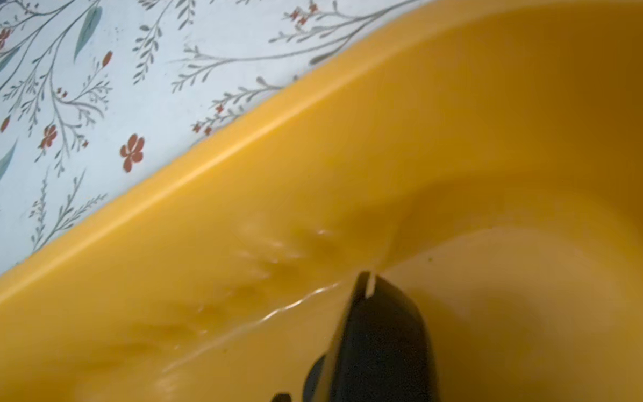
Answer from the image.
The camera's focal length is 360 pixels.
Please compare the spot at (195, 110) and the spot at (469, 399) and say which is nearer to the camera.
spot at (469, 399)
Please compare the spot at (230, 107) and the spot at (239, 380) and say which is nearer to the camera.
spot at (239, 380)
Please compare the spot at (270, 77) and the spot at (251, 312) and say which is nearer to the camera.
spot at (251, 312)
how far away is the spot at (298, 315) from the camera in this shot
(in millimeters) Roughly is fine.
114
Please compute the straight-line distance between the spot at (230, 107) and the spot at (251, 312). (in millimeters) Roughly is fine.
83
